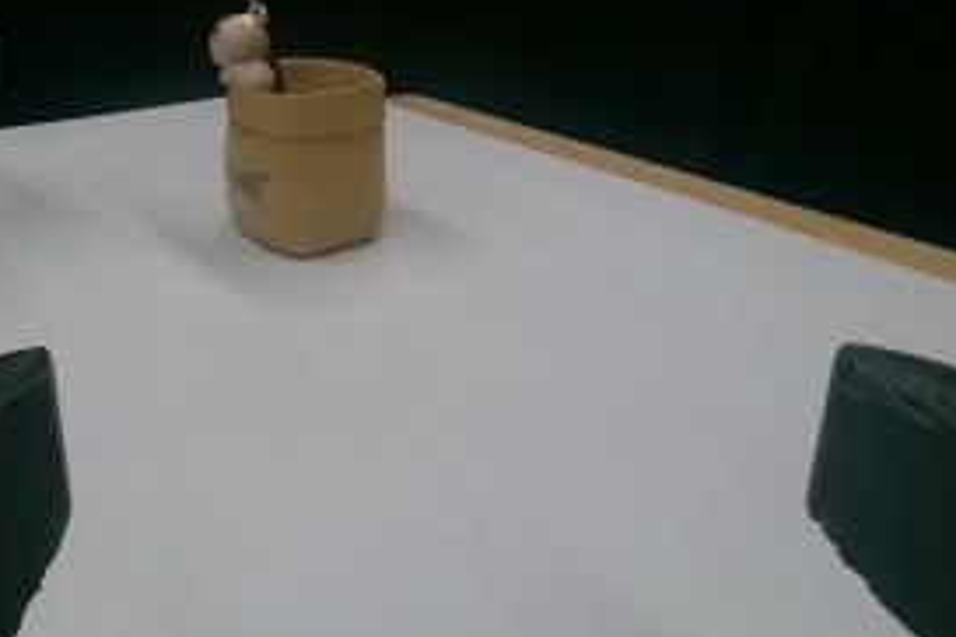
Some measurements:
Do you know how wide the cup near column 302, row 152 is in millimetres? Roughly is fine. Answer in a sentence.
My estimate is 75 millimeters.
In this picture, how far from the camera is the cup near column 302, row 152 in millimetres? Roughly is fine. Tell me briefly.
336 millimeters.
